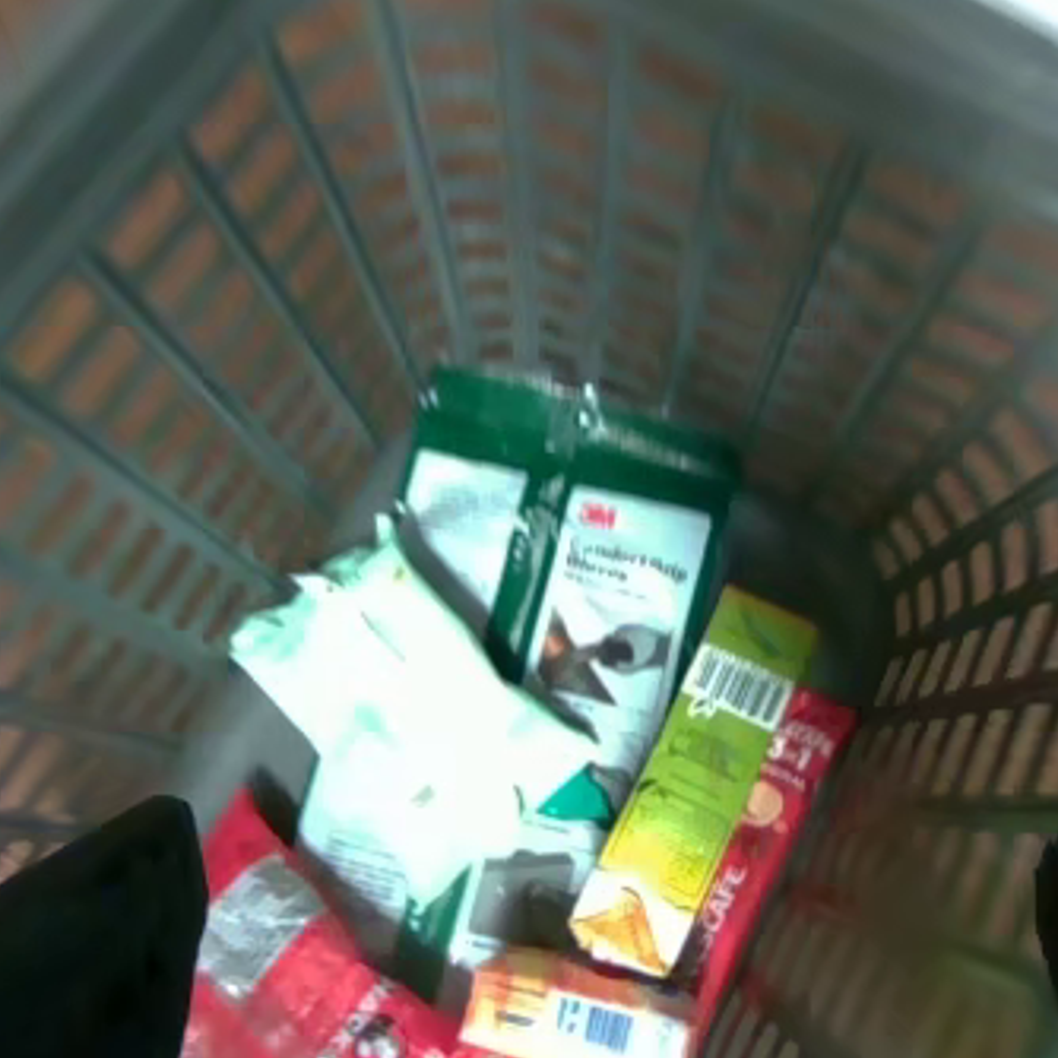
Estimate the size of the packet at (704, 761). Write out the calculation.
Actual span ≈ 13.6 cm
Edges: (611, 965), (775, 608)
Apparent span = √((775 − 611)² + (965 − 608)²) = 393 px
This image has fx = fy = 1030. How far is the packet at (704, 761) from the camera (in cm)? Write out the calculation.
Depth = focal length × actual span ÷ apparent span = 1030 × 13.6 ÷ 393 = 35.6 cm
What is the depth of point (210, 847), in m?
0.383
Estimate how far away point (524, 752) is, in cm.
38.8
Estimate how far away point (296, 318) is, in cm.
33.6
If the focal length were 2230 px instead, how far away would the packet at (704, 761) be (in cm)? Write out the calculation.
Depth = focal length × actual span ÷ apparent span = 2230 × 13.6 ÷ 393 = 77.2 cm
